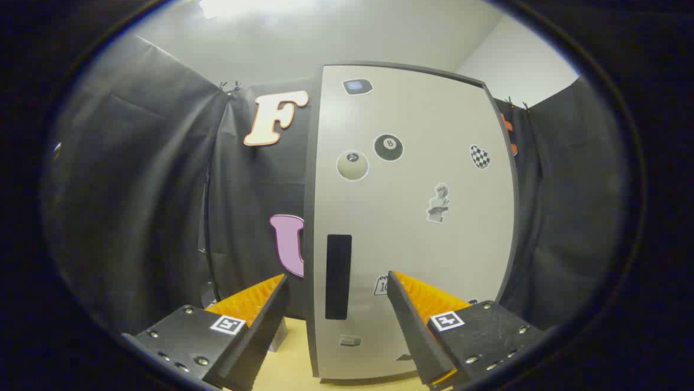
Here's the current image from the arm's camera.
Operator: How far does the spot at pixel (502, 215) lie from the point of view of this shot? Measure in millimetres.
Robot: 267
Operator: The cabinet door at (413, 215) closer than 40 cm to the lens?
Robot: yes
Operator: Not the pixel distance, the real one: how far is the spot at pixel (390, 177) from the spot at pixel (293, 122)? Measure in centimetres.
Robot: 69.7
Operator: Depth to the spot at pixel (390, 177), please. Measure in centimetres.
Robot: 27.9
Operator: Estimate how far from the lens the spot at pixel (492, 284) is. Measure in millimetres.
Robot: 246
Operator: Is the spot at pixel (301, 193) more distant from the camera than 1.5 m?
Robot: no
